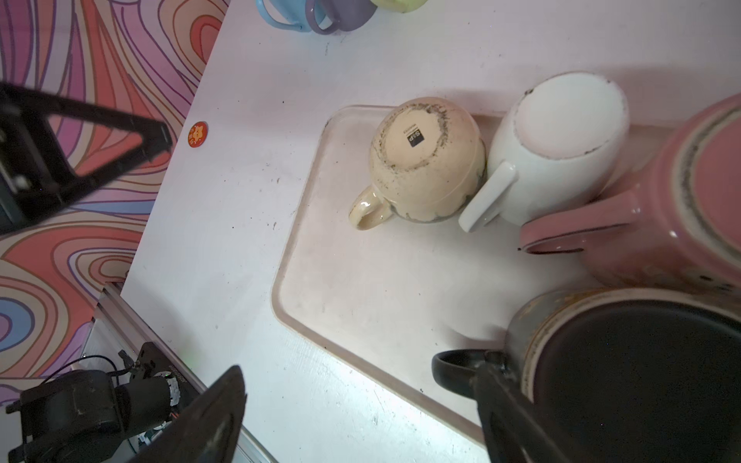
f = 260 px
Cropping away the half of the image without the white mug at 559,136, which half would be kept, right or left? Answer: Right
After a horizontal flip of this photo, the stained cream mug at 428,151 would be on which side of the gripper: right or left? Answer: Left
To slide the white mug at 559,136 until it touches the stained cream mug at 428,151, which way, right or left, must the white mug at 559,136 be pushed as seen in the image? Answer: Left
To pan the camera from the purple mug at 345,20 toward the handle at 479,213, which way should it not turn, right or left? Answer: Left
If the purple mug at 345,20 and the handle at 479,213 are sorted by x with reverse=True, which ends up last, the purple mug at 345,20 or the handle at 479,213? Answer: The purple mug
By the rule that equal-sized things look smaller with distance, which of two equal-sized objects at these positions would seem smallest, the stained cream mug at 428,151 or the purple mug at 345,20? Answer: The purple mug
